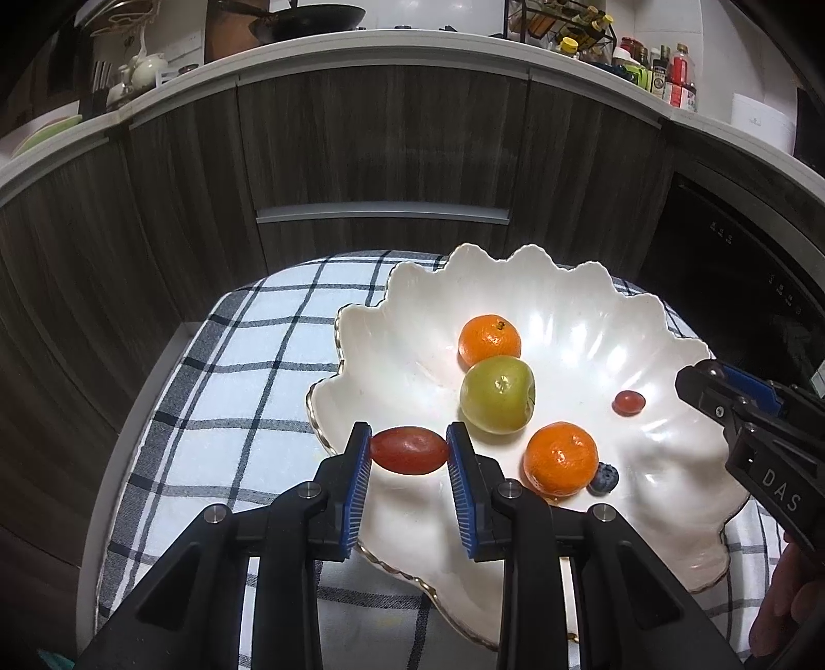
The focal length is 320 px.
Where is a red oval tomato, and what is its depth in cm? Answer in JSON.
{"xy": [409, 450], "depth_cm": 11.2}
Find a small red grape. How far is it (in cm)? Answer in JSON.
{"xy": [628, 402], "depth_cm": 19.6}
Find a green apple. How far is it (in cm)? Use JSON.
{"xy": [497, 394], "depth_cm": 16.9}
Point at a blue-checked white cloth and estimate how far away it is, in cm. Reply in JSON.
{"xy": [247, 371], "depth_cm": 22.7}
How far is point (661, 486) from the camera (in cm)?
15.1
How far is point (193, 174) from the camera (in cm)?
53.0
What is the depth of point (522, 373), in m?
0.174
